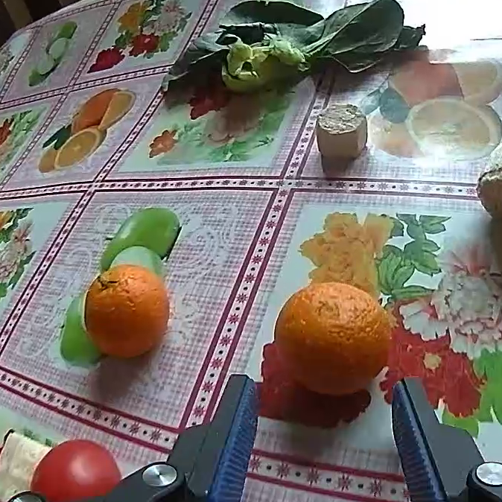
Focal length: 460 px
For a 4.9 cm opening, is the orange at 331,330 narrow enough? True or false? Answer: True
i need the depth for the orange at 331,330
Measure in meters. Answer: 0.126 m
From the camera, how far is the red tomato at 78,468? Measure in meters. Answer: 0.113 m
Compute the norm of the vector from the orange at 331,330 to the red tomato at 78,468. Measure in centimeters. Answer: 8.7 cm
